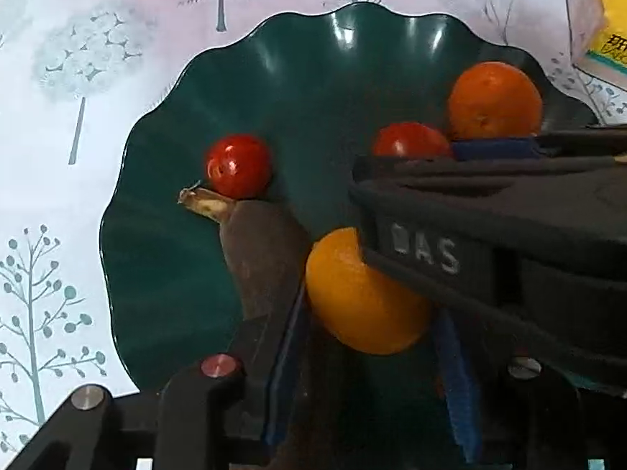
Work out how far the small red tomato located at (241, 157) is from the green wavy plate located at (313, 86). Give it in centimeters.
6.1 cm
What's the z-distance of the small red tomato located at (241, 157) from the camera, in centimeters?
17.3 cm
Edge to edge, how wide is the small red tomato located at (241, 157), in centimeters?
2.7 cm
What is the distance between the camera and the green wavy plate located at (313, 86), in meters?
0.216 m
